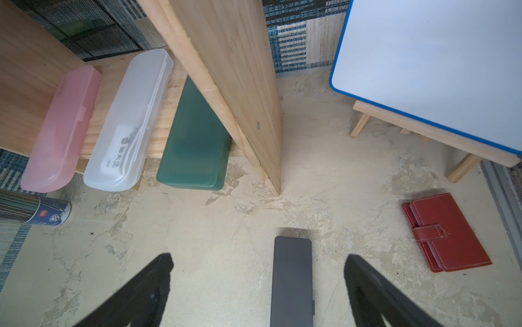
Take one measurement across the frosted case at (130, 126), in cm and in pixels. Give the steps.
Actual size ≈ 22.3 cm
Endpoints: (105, 190), (161, 49)
Apparent size = √((161 - 105)² + (190 - 49)²) = 152 px
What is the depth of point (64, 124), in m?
0.290
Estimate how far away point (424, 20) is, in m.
0.240
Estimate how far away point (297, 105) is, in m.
0.476
